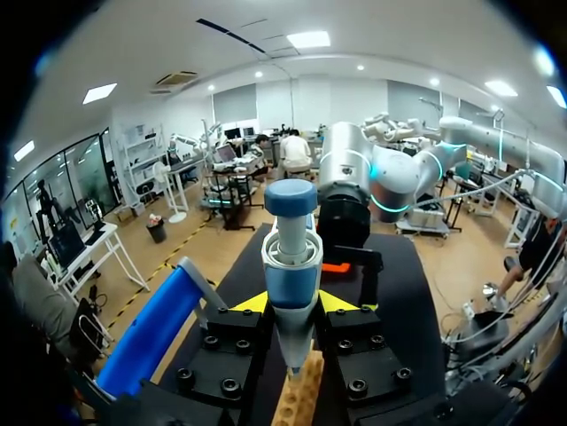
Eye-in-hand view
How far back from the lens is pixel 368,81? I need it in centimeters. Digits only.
364
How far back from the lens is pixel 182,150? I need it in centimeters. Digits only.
379
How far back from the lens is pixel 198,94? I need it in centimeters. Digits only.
418
